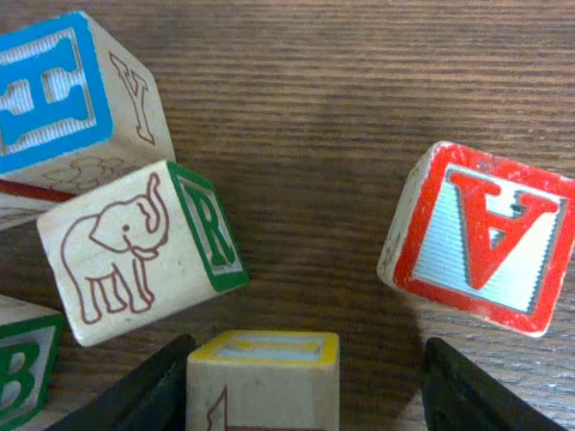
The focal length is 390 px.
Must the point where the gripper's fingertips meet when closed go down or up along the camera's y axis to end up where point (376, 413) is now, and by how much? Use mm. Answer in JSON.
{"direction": "down", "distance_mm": 19}

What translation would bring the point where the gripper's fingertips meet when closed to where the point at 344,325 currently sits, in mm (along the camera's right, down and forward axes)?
(11, -4, 13)

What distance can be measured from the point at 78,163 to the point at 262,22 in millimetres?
71

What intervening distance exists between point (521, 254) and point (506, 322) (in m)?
0.013

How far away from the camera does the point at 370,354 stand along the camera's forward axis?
10.6 centimetres

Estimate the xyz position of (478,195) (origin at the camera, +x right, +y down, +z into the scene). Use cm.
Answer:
(3.8, -0.4, 7.5)

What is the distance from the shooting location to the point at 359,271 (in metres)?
0.108

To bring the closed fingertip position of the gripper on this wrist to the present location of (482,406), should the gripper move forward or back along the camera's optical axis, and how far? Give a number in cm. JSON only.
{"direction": "back", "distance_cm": 3.3}

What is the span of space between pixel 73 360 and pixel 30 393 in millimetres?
12

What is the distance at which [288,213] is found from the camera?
11.4 centimetres

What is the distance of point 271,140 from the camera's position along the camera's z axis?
0.117 metres

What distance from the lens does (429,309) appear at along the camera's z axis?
105 millimetres

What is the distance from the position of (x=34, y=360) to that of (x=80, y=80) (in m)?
0.076

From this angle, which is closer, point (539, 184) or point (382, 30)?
point (539, 184)

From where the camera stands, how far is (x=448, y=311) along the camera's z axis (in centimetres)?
10.4

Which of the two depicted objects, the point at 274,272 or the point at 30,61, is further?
the point at 274,272

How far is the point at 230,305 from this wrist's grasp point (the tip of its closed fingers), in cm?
2.9

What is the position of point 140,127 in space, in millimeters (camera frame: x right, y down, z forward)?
(-36, -22, 98)

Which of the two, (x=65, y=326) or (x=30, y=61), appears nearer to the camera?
(x=30, y=61)

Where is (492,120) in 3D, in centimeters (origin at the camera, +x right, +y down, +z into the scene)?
(5.9, -2.7, 10.8)

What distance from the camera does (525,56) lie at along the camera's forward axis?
0.357 ft

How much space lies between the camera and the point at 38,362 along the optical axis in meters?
0.109

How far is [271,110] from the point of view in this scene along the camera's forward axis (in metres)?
0.118

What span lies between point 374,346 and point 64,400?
9.2 centimetres

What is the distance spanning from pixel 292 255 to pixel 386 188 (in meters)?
0.033
